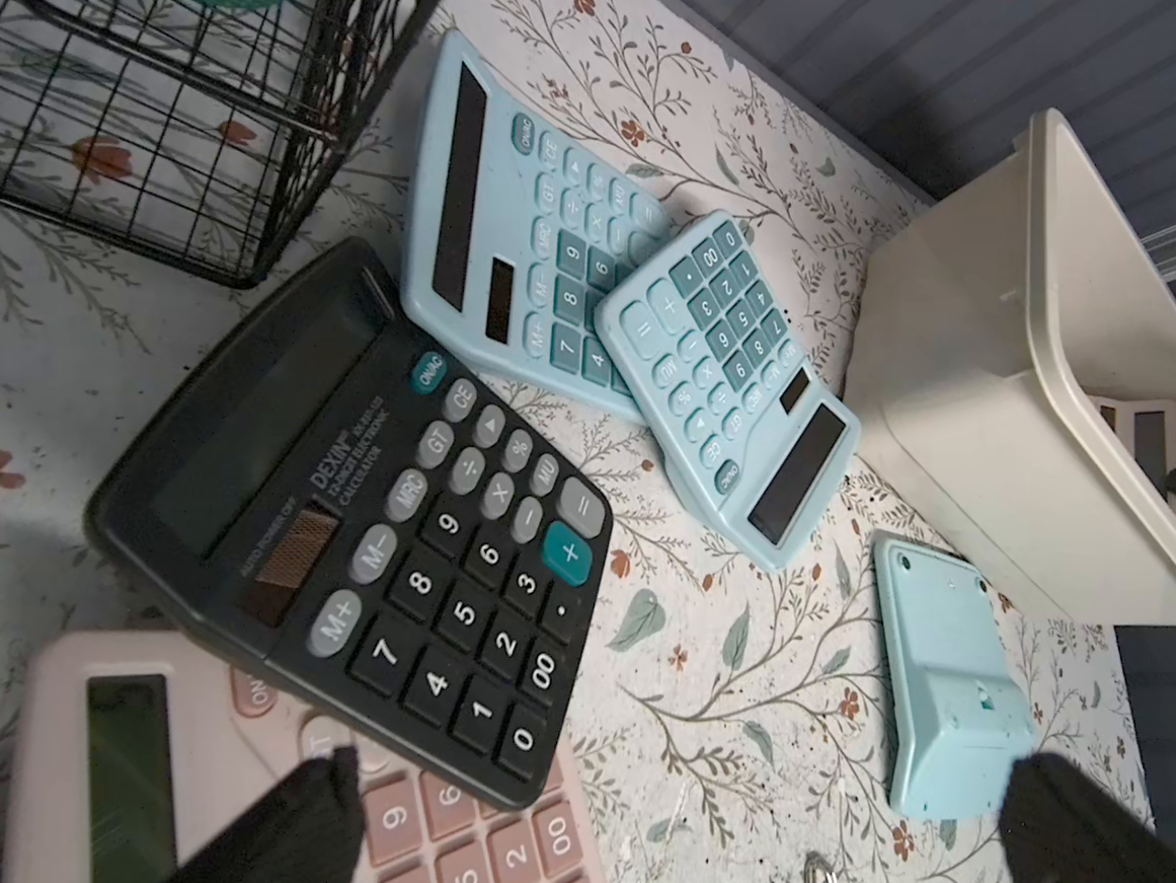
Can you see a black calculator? yes
